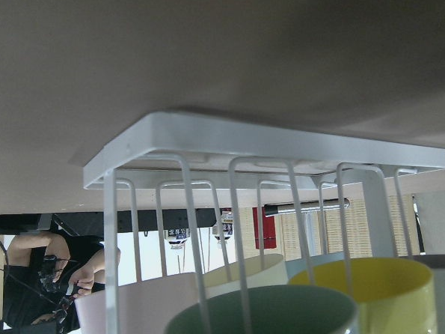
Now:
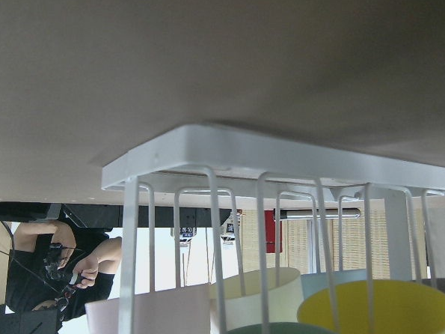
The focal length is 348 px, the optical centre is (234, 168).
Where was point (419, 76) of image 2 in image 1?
[353, 47]
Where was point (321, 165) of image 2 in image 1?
[289, 147]
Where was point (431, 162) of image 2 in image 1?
[398, 139]
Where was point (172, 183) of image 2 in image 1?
[153, 179]
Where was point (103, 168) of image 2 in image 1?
[84, 167]
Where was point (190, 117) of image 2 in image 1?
[155, 104]
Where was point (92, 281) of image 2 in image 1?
[88, 290]
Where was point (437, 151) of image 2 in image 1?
[400, 127]
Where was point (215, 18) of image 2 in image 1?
[150, 1]
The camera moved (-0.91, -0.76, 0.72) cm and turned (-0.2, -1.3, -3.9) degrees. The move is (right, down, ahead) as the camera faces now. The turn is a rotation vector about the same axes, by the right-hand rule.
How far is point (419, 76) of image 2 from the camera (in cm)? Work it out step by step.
Match in image 1: (353, 47)
Lens distortion: small
Corrected for the turn = (353, 47) rotated by (0.2, 1.3, 3.9) degrees = (370, 53)
Disparity in x = 370 - 419 = -49 px
Pixels from centre = 370 - 234 = 136 px
Depth = (focal length × move right - pixels from centre × move ahead) / disparity = (348 × (-0.91) - 136 × 0.72) / (-49) = (-316.68 - 97.92) / (-49) = -414.6 / (-49) = 8.5 cm
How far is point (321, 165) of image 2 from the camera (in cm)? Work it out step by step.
Match in image 1: (289, 147)
Lens distortion: small
Corrected for the turn = (289, 147) rotated by (0.2, 1.3, 3.9) degrees = (298, 150)
Disparity in x = 298 - 321 = -23 px
Pixels from centre = 298 - 234 = 64 px
Depth = (focal length × move right - pixels from centre × move ahead) / disparity = (348 × (-0.91) - 64 × 0.72) / (-23) = (-316.68 - 46.08) / (-23) = -362.76 / (-23) = 15.8 cm
